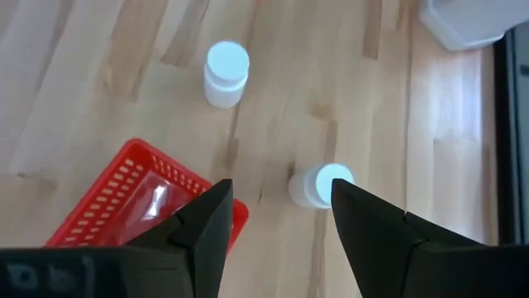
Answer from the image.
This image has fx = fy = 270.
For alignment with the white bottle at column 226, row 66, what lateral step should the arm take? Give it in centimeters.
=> 4.2 left
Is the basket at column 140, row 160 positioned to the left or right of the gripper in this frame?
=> left
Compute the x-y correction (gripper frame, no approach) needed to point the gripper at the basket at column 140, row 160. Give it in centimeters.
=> 11.7 left; 3.6 down
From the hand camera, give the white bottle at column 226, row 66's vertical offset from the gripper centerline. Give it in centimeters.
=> 3.9 up
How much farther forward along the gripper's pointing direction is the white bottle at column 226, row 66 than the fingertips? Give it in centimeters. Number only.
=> 14.0
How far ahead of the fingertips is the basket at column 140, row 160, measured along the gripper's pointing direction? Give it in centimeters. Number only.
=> 11.6
